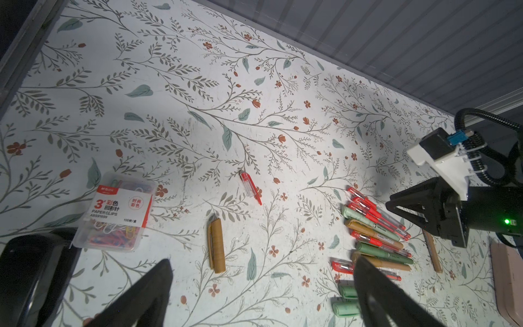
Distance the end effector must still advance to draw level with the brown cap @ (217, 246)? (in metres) About 0.092 metres.
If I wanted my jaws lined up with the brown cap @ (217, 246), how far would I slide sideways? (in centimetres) 5.2 centimetres left.
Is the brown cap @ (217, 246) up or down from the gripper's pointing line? Down.
